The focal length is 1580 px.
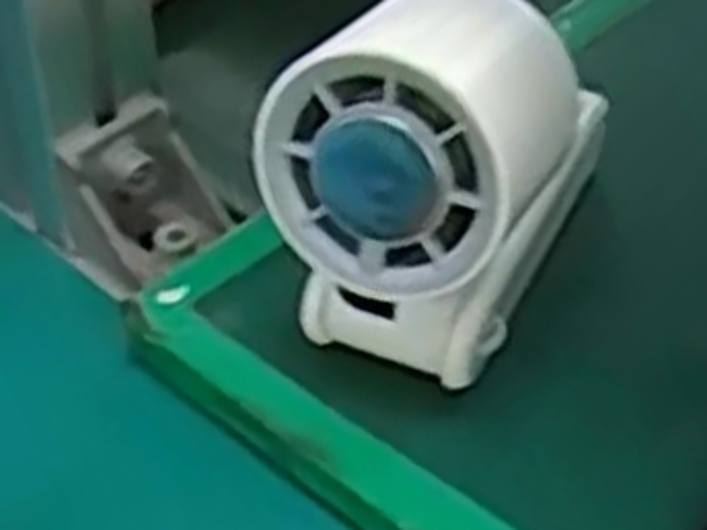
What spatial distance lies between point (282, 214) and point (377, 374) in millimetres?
51

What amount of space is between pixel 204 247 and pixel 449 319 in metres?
0.086

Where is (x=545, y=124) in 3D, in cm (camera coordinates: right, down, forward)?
(4.7, -3.4, 38.6)

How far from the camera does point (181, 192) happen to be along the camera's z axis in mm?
476

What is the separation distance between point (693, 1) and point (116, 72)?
0.644ft

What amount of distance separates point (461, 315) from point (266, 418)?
56 mm

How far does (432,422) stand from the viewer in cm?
39.9

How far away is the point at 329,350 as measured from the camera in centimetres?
41.0

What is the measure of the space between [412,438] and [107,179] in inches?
4.66

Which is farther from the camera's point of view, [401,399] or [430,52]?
[401,399]

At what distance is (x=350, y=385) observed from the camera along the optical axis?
0.409 m

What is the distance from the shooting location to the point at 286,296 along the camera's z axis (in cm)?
42.7

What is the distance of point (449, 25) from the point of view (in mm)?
367

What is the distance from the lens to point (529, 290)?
42.4 cm

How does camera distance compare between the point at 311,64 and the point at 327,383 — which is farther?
the point at 327,383

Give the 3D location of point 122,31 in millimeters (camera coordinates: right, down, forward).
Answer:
(-69, -70, 477)

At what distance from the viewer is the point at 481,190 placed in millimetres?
343

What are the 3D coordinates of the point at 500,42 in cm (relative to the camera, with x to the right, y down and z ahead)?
(3.5, -5.3, 37.4)

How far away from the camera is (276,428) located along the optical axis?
1.294 feet

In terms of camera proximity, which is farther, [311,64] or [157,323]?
[157,323]

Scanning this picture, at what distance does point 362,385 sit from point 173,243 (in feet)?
0.254

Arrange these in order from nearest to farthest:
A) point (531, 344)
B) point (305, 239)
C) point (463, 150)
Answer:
point (463, 150), point (305, 239), point (531, 344)

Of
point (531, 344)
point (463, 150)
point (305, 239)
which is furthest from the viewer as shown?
point (531, 344)
